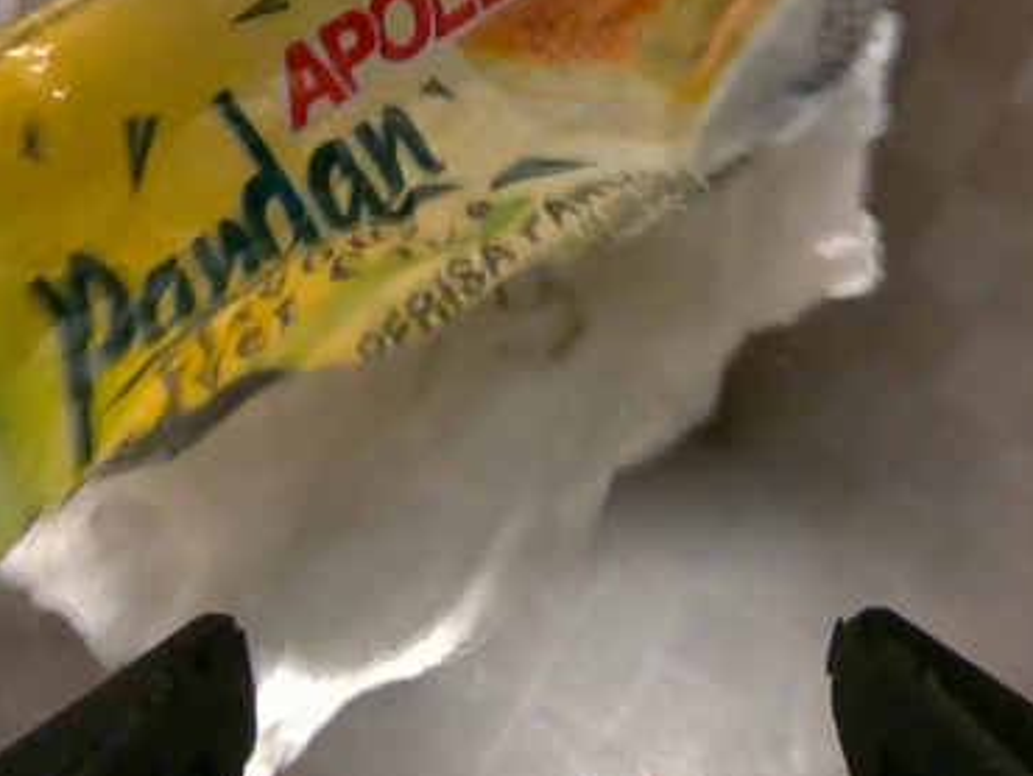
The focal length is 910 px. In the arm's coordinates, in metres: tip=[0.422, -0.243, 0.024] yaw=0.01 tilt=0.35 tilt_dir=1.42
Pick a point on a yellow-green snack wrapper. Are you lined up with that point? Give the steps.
Yellow-green snack wrapper: pixel (367, 99)
Spot straight below the gripper: (516, 568)
Gap right in the image: about -0.016 m
Gap up in the image: about 0.057 m
Image right, in the arm's axes = (cos(yaw), sin(yaw)) = (cos(0.01), sin(0.01)) = (1.000, 0.010)
Image up, in the arm's axes = (-sin(yaw), cos(yaw)) = (-0.010, 1.000)
Move = gap right * image right + gap up * image up = -0.016 * (1.000, 0.010) + 0.057 * (-0.010, 1.000) = (-0.017, 0.057) m
Target = tip + move = (0.422, -0.243) + (-0.017, 0.057) = (0.405, -0.186) m
Distance to move = sqrt((-0.017)^2 + 0.057^2) = 0.059 m
Lined up (within 0.02 m)? 0.059 >= 0.02, so no
